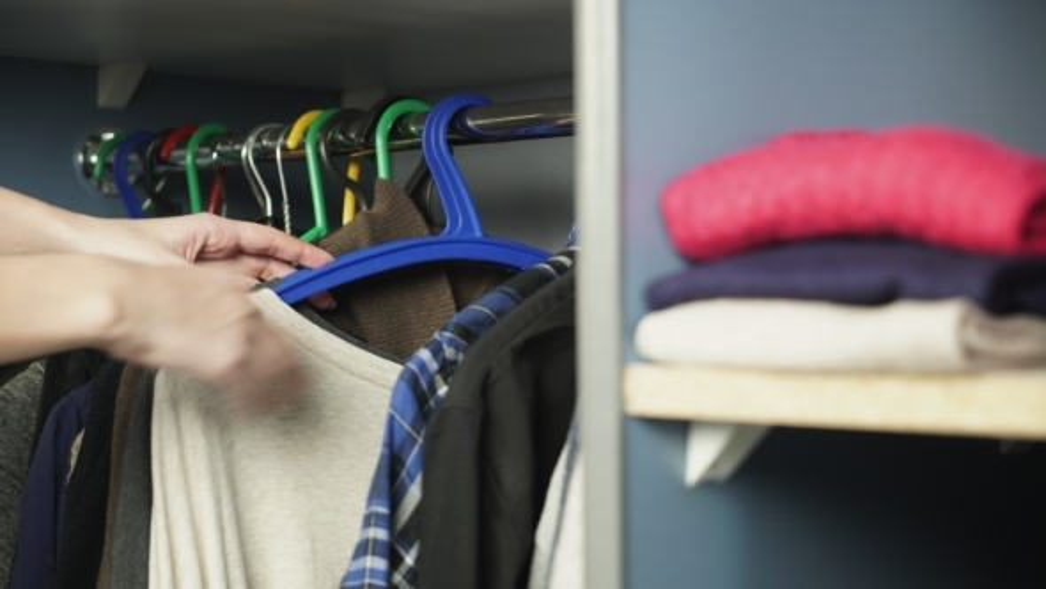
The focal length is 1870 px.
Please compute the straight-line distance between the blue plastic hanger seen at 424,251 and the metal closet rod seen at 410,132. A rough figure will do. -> 0.2 m
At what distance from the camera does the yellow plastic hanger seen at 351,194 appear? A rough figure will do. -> The depth is 2.0 m.
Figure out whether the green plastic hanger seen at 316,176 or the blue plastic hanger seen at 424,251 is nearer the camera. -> The blue plastic hanger, by the look of it.
